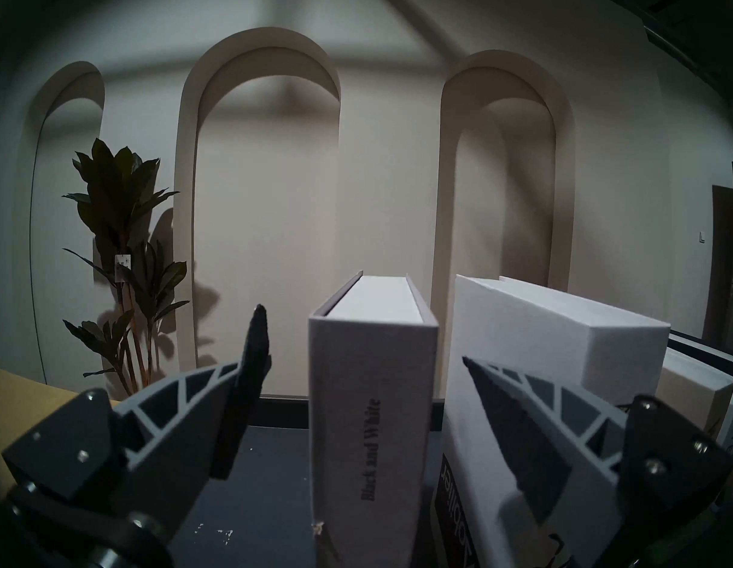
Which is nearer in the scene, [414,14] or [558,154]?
[414,14]

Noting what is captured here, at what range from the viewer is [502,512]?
0.451 ft

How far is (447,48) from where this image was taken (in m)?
1.32

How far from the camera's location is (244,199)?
60.87 inches

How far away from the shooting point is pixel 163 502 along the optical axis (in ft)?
0.20

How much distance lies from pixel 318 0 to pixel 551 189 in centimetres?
165.9

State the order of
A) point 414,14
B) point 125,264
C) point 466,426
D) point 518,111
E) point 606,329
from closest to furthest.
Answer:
point 606,329 < point 466,426 < point 125,264 < point 414,14 < point 518,111

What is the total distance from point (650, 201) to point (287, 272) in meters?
2.22

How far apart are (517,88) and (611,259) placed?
1145mm

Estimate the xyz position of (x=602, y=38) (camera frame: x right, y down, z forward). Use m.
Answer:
(1.481, -1.545, 1.345)

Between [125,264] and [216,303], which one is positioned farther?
[216,303]

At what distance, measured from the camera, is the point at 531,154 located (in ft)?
5.27

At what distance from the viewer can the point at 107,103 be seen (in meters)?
1.23

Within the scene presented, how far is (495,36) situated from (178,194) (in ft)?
6.06

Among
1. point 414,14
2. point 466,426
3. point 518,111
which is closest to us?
point 466,426

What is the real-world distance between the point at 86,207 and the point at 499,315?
157.0 cm

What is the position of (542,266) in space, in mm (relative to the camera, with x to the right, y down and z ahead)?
(1057, -103, 1689)

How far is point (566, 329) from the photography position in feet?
0.35

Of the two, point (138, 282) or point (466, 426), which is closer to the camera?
point (466, 426)

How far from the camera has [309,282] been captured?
5.296ft

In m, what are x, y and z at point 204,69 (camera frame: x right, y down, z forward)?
(-0.851, -1.121, 1.333)

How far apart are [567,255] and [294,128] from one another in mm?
1644

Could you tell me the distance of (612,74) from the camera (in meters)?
1.38
